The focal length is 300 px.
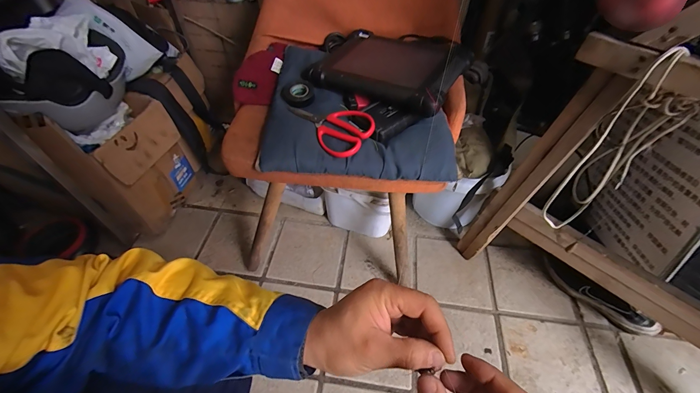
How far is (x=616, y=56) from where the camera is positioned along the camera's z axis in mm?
462

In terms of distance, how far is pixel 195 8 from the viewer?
948mm

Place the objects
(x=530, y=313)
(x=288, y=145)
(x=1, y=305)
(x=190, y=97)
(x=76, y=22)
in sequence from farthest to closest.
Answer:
(x=190, y=97)
(x=530, y=313)
(x=76, y=22)
(x=288, y=145)
(x=1, y=305)

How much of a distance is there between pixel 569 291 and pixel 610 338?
0.13 meters

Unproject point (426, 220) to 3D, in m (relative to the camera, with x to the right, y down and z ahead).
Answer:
(0.245, 0.078, 0.973)

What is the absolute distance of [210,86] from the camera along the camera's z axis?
1.06 metres

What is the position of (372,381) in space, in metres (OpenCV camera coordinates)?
(0.052, 0.420, 0.689)

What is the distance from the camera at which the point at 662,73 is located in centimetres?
43.0

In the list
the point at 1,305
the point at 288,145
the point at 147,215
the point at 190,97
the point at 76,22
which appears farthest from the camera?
the point at 190,97

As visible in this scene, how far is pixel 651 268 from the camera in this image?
0.67 meters

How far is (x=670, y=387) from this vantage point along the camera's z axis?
0.69m

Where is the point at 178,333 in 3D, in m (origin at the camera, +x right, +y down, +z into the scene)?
(-0.163, 0.131, 0.289)

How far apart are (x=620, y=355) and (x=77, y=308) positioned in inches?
41.18

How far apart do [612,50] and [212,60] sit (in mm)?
1094

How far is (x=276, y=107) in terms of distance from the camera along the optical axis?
631 millimetres

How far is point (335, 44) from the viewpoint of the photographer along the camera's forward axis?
0.75 metres

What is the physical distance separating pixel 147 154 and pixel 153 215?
225 millimetres

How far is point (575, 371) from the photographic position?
2.333 feet

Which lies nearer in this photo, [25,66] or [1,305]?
[1,305]

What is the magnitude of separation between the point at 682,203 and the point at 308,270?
0.85 meters

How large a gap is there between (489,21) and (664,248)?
711 millimetres

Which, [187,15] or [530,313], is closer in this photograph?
[530,313]

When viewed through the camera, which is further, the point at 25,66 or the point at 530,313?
the point at 530,313
